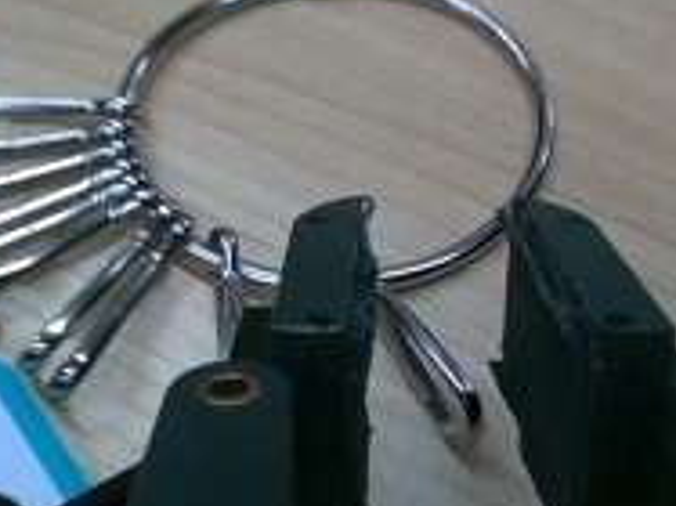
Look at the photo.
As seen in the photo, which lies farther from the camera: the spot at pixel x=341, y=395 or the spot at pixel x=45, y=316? the spot at pixel x=45, y=316
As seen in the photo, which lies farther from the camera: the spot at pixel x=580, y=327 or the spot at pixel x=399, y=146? the spot at pixel x=399, y=146
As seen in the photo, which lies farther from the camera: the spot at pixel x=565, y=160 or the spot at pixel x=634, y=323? the spot at pixel x=565, y=160
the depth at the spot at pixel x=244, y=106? 166 millimeters
